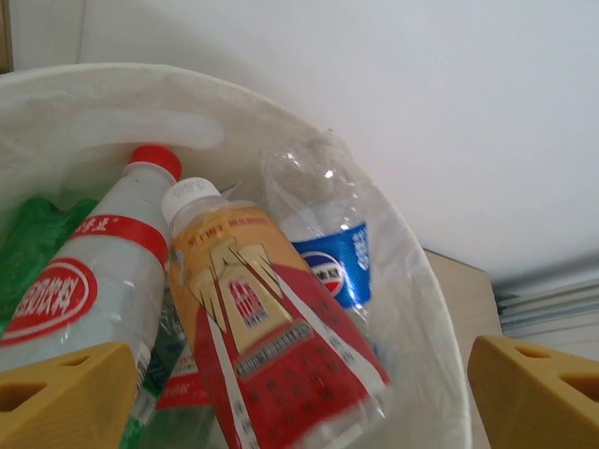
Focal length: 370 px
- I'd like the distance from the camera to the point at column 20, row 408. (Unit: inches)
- 2.5 inches
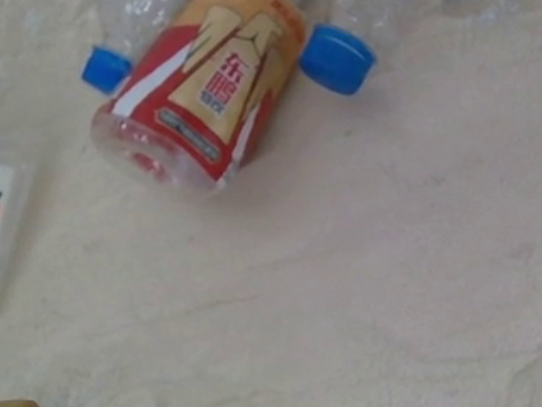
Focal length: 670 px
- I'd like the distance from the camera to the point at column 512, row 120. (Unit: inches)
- 11.1 inches
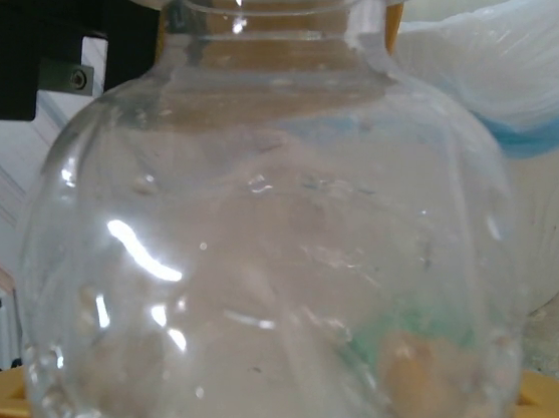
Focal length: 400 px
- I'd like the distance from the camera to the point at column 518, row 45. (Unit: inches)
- 6.5 inches
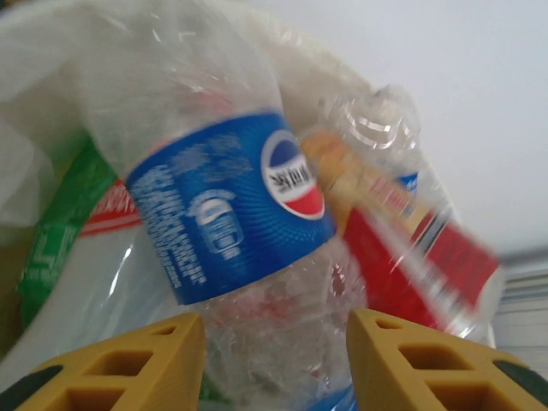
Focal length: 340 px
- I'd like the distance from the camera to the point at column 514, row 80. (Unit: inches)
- 15.3 inches
